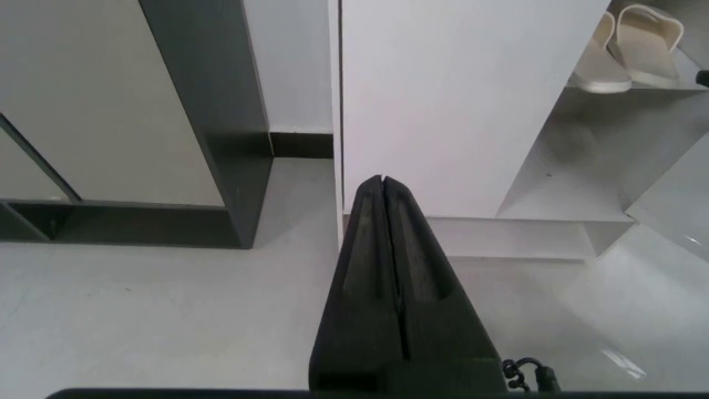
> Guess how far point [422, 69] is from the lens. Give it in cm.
It's about 35.1 centimetres away.
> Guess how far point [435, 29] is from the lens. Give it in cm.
It's about 32.1 centimetres away.
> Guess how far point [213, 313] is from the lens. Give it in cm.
It's about 56.7 centimetres away.
